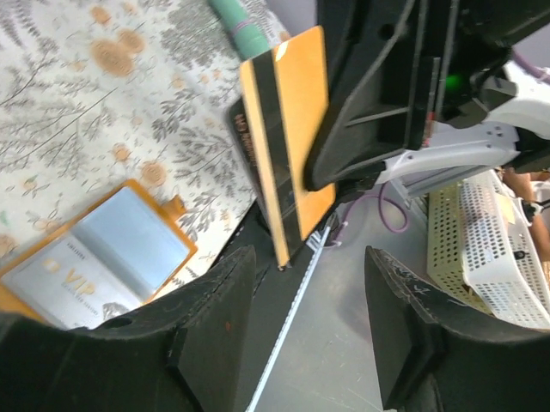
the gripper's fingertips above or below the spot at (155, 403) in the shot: above
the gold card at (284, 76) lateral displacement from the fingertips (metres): left by 0.009
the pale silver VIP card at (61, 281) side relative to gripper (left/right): left
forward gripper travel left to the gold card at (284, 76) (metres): 0.035
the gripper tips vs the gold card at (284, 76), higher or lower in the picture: lower
